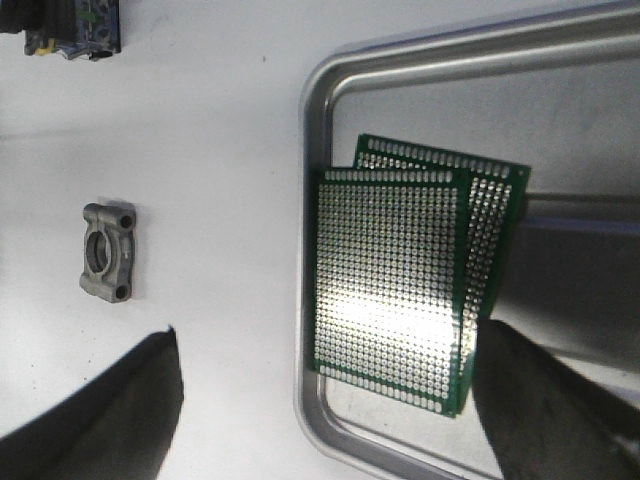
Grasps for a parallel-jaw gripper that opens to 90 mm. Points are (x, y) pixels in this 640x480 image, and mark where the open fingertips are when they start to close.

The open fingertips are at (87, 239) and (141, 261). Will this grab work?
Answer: Yes

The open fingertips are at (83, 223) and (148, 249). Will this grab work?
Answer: Yes

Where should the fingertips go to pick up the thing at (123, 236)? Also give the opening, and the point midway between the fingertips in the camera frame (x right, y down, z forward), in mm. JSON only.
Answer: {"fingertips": [[78, 229], [153, 264]], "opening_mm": 84, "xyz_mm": [-120, 10, 290]}

